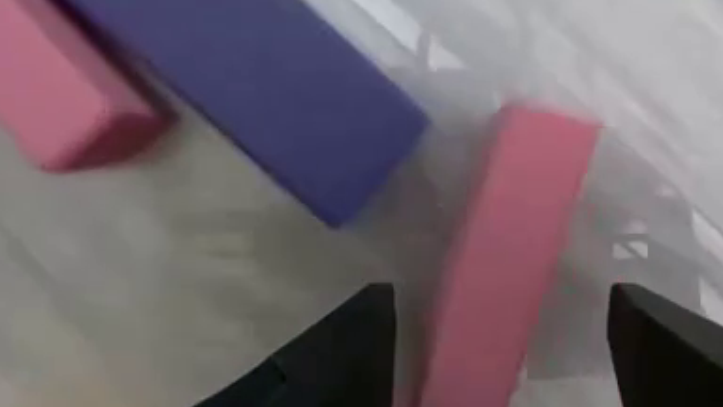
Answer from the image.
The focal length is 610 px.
need distance the pink bar seen at (x=492, y=279) to the purple bar seen at (x=211, y=32)
61 millimetres
What's the length of the vector from the spot at (x=482, y=321) to the spot at (x=354, y=78)?
46 millimetres
From this vantage point, how far off is the purple bar seen at (x=211, y=32)?
103 millimetres
In this picture, how far from the camera is the pink bar seen at (x=492, y=279)?
100 millimetres
Straight-line distance, the spot at (x=57, y=357) to the spot at (x=108, y=283)?
18 millimetres
Report the depth value at the spot at (x=153, y=134).
117 millimetres
Which of the spot at (x=354, y=78) and the spot at (x=108, y=283) is at the front, depth-wise?
the spot at (x=354, y=78)
Please tell me whether the spot at (x=164, y=326) or the spot at (x=482, y=321) is farther from the camera.
the spot at (x=164, y=326)
